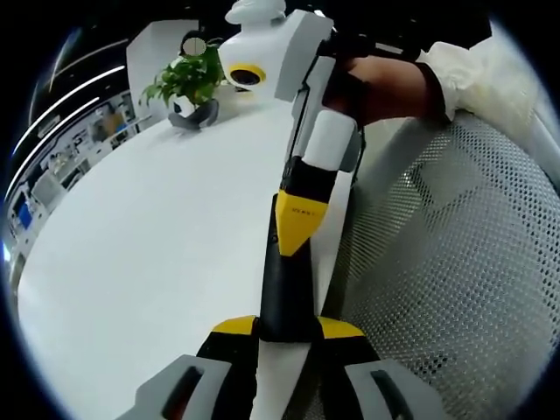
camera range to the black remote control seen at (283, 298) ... 0.12m
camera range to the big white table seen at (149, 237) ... 0.18m
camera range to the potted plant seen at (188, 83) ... 0.40m
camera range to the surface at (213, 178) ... 0.26m
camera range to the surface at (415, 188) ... 0.14m
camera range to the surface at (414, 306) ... 0.09m
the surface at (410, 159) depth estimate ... 0.15m
